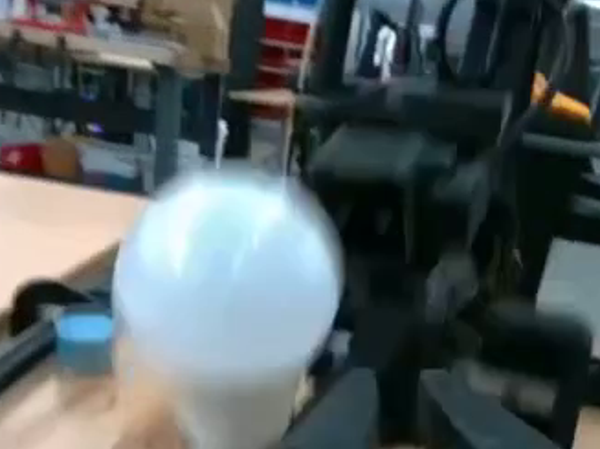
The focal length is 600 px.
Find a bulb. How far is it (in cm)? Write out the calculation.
Location: (226, 286)
Edge pixels: (144, 366), (339, 265)
Apparent size = √((339 − 144)² + (366 − 265)²) = 220 px
Physical size ≈ 5.7 cm
Distance from the camera = focal length × physical size ÷ apparent size = 600 × 5.7 ÷ 220 = 15.5 cm
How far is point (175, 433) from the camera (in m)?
0.44
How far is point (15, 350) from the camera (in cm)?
47.8
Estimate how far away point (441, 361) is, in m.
0.22
